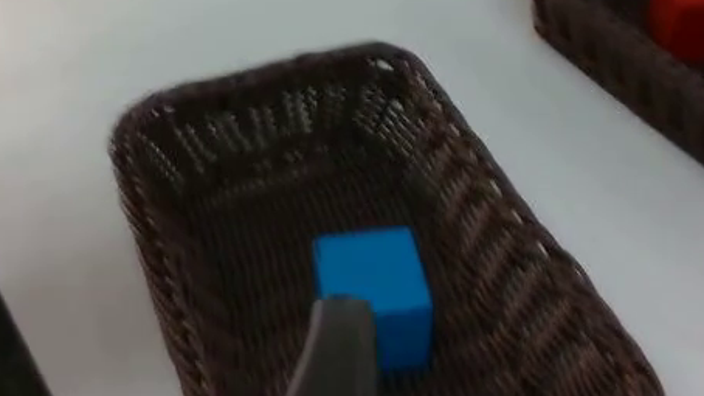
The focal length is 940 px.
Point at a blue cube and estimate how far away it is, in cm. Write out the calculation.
Pixel: (372, 266)
Opposite edges: (366, 232), (384, 371)
Span in the image = √((384 − 366)² + (371 − 232)²) = 140 px
True span ≈ 6.8 cm
Distance = focal length × true span ÷ span in the image = 940 × 6.8 ÷ 140 = 45.7 cm
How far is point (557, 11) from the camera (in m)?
0.625
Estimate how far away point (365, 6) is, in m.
0.720
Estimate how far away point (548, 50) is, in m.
0.673
